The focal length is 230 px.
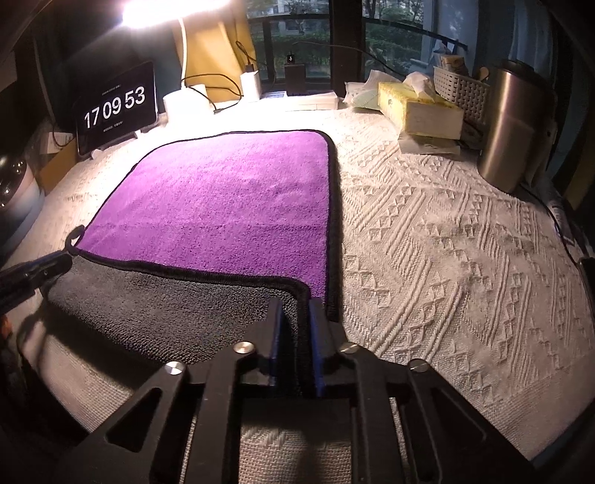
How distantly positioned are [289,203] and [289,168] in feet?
0.183

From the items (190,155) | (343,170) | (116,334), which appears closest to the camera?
(116,334)

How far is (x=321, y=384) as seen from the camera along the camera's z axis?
0.064 metres

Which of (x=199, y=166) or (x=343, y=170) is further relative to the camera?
(x=199, y=166)

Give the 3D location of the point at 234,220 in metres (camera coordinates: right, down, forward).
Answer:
(-0.050, -0.018, 0.183)

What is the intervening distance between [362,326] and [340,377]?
6.5cm

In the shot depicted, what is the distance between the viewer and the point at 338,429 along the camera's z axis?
0.287ft

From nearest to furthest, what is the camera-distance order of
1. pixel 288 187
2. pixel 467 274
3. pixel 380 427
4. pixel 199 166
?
pixel 380 427
pixel 467 274
pixel 288 187
pixel 199 166

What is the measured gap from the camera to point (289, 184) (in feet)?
0.690

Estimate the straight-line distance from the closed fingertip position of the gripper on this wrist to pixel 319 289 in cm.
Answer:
1.9

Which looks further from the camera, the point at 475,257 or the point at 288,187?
the point at 288,187

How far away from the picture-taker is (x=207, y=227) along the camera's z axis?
0.181m

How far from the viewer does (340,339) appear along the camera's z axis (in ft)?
0.268

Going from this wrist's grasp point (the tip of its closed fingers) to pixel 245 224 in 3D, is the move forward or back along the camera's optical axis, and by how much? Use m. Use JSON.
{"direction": "forward", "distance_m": 0.051}

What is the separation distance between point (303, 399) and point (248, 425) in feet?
0.110

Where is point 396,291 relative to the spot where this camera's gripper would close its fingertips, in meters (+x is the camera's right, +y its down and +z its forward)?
(0.065, -0.005, 0.007)

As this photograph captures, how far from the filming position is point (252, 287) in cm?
13.7

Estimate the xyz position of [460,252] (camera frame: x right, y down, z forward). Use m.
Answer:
(0.134, 0.008, 0.150)

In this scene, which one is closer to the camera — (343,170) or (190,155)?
(343,170)

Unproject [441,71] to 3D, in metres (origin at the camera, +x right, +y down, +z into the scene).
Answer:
(0.274, -0.319, 0.268)

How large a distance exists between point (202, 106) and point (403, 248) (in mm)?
447

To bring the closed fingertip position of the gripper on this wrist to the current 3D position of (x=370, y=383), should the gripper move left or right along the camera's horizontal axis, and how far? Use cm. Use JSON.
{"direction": "right", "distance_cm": 2.1}

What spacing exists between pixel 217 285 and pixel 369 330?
97 millimetres

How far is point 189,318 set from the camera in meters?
0.119

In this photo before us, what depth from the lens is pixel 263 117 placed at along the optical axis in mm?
352

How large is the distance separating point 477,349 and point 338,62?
59.2cm

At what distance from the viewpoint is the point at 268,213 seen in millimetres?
187
